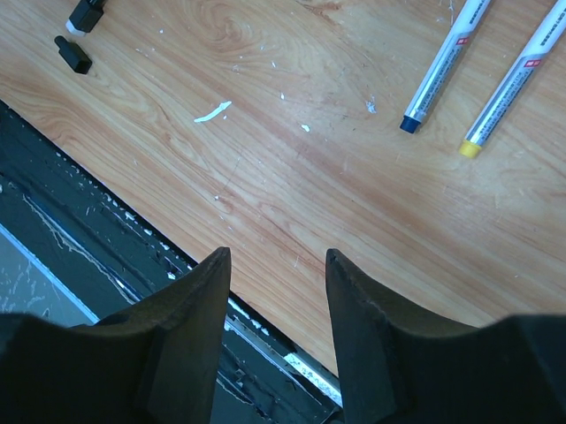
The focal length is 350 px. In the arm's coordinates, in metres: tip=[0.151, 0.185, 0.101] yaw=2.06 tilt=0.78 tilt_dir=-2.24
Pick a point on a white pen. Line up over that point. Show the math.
White pen: at (545, 37)
Where the gripper would land: (320, 217)
Gap right in the picture ~ 0.111 m
Gap up in the picture ~ 0.098 m
Picture right, in the arm's axes = (cos(yaw), sin(yaw)) = (cos(2.06), sin(2.06)) = (-0.470, 0.883)
Picture up, in the arm's axes = (-sin(yaw), cos(yaw)) = (-0.883, -0.470)
Move = gap right * picture right + gap up * picture up = 0.111 * (-0.470, 0.883) + 0.098 * (-0.883, -0.470) = (-0.139, 0.052) m
Target = tip + move = (0.151, 0.185) + (-0.139, 0.052) = (0.012, 0.237) m
Distance to move = sqrt((-0.139)**2 + 0.052**2) = 0.148 m
Already lined up (within 0.02 m)? 0.148 >= 0.02, so no
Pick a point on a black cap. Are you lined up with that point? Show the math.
Black cap: at (409, 124)
Where the gripper would land: (320, 217)
Gap right in the picture ~ 0.053 m
Gap up in the picture ~ 0.060 m
Picture right, in the arm's axes = (cos(yaw), sin(yaw)) = (cos(2.06), sin(2.06)) = (-0.470, 0.883)
Picture up, in the arm's axes = (-sin(yaw), cos(yaw)) = (-0.883, -0.470)
Move = gap right * picture right + gap up * picture up = 0.053 * (-0.470, 0.883) + 0.060 * (-0.883, -0.470) = (-0.078, 0.019) m
Target = tip + move = (0.151, 0.185) + (-0.078, 0.019) = (0.073, 0.204) m
Distance to move = sqrt((-0.078)**2 + 0.019**2) = 0.080 m
Lined up (within 0.02 m)? 0.080 >= 0.02, so no
